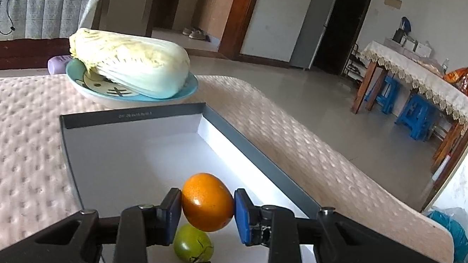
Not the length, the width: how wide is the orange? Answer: I'd say 2.8 centimetres.
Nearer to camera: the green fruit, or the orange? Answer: That would be the orange.
